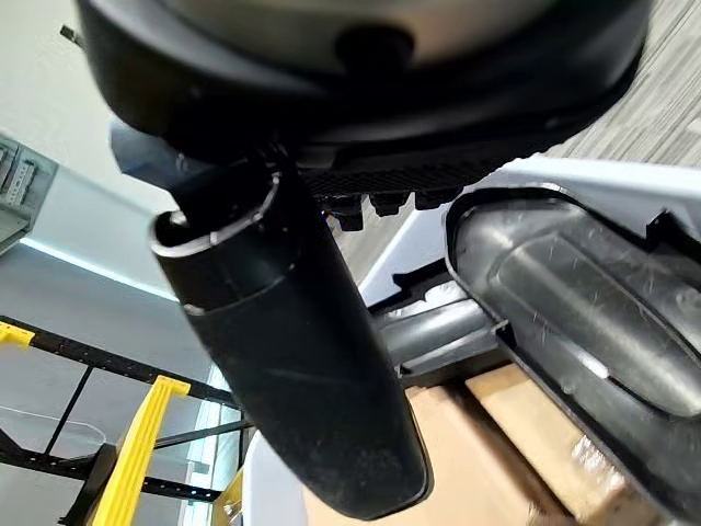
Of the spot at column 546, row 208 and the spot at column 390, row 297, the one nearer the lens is the spot at column 546, row 208.
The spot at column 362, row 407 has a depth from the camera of 8 cm.
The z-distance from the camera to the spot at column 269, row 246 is 6 cm.
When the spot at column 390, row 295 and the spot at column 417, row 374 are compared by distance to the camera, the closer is the spot at column 417, row 374.
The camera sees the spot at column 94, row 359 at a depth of 86 cm.
